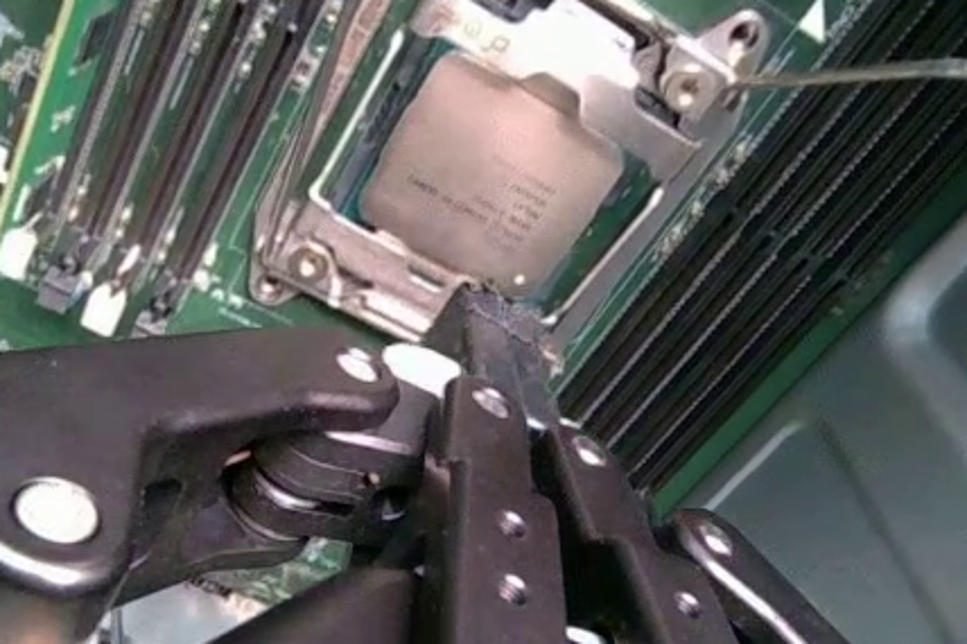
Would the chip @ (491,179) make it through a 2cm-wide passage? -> Nope
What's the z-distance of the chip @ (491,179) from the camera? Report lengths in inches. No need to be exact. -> 7in
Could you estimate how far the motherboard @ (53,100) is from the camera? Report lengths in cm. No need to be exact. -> 15cm
